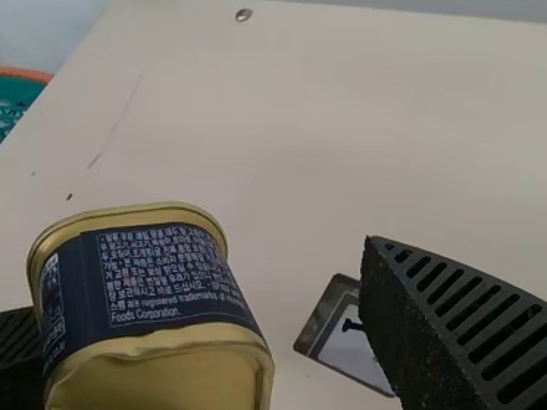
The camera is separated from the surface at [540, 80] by 362 mm.
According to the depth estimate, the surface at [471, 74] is 382 mm from the camera.
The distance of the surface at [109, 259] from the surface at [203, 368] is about 35 mm.
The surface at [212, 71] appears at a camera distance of 480 mm.
